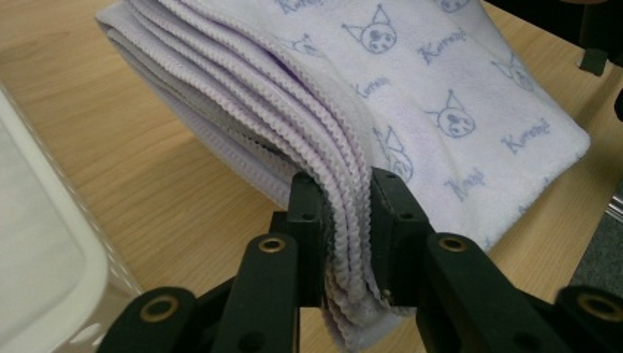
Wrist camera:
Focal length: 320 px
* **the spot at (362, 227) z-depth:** 93 millimeters
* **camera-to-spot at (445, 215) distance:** 124 millimeters
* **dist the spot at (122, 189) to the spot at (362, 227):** 172 millimeters
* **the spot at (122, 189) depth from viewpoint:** 201 millimeters
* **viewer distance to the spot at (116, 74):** 257 millimeters
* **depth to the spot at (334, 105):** 96 millimeters
